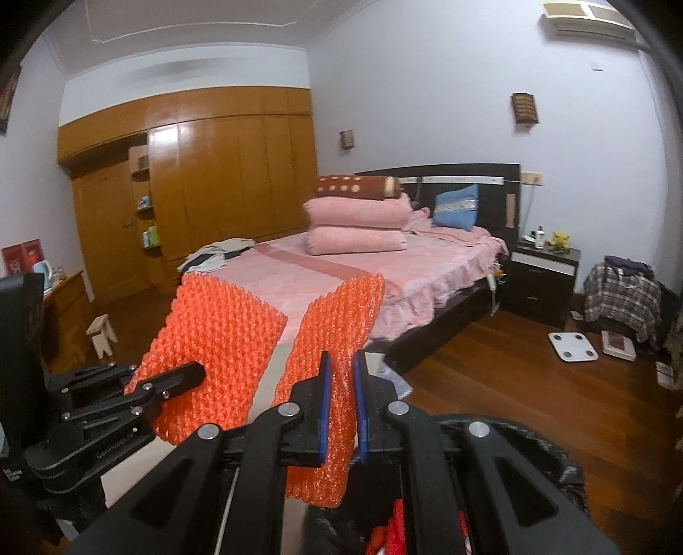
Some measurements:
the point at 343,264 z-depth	1.3 metres
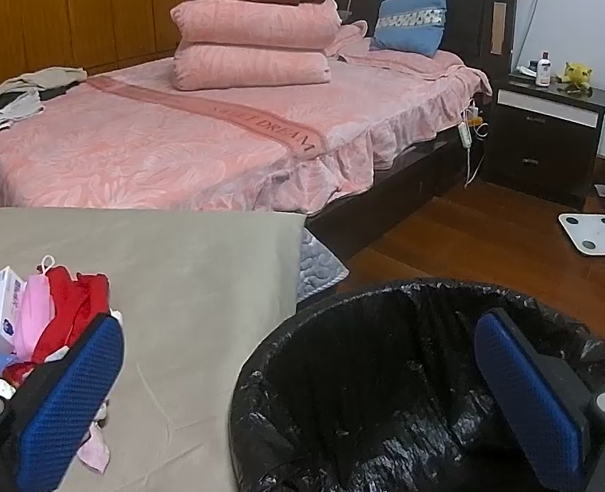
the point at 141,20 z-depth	3.1 metres
